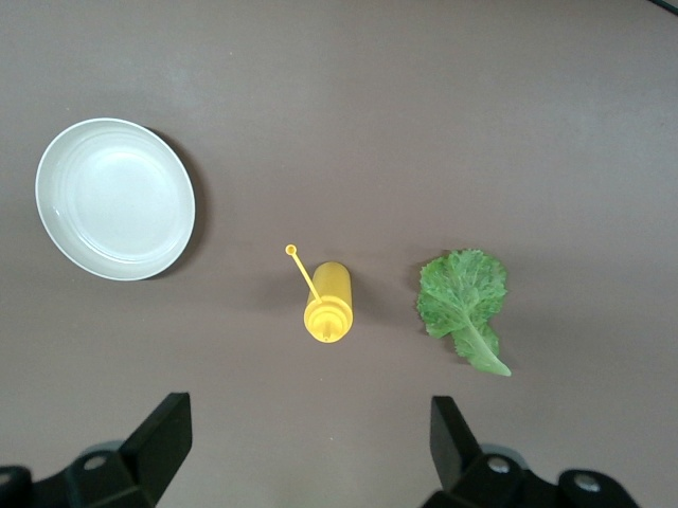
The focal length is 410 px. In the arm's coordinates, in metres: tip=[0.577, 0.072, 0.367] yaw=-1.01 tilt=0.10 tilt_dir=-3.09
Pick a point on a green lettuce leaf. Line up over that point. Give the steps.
Green lettuce leaf: at (462, 293)
Where the gripper would land: (343, 244)
Error right in the image ≈ 0.148 m
Error up in the image ≈ -0.061 m
Image right, in the arm's axes = (cos(yaw), sin(yaw)) = (cos(-1.01), sin(-1.01)) = (0.532, -0.847)
Image up, in the arm's axes = (-sin(yaw), cos(yaw)) = (0.847, 0.532)
Move = error right × image right + error up × image up = 0.148 × (0.532, -0.847) + (-0.061) × (0.847, 0.532) = (0.027, -0.158) m
Goal = tip + move = (0.577, 0.072) + (0.027, -0.158) = (0.604, -0.086) m
Distance to move = √(0.027² + (-0.158)²) = 0.160 m
Lined up already (within 0.02 m)? 0.160 ≥ 0.02, so no
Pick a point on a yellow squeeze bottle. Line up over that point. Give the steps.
Yellow squeeze bottle: at (328, 314)
Where the gripper would land: (343, 244)
Error right in the image ≈ -0.009 m
Error up in the image ≈ -0.041 m
Image right, in the arm's axes = (cos(yaw), sin(yaw)) = (cos(-1.01), sin(-1.01)) = (0.532, -0.847)
Image up, in the arm's axes = (-sin(yaw), cos(yaw)) = (0.847, 0.532)
Move = error right × image right + error up × image up = -0.009 × (0.532, -0.847) + (-0.041) × (0.847, 0.532) = (-0.040, -0.014) m
Goal = tip + move = (0.577, 0.072) + (-0.040, -0.014) = (0.537, 0.058) m
Distance to move = √((-0.040)² + (-0.014)²) = 0.042 m
Lined up already (within 0.02 m)? 0.042 ≥ 0.02, so no
